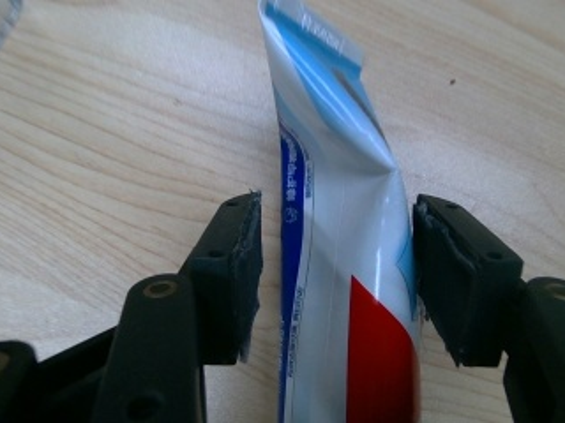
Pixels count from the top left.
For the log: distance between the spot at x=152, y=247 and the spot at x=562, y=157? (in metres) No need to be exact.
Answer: 0.14 metres
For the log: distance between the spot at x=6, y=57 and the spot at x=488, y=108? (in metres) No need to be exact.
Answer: 0.16 metres
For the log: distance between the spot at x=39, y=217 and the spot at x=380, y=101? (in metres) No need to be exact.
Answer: 0.12 metres
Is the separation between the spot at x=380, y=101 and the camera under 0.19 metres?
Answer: Yes
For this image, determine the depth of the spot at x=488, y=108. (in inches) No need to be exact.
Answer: 5 inches
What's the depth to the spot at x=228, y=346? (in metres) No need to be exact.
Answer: 0.08 metres
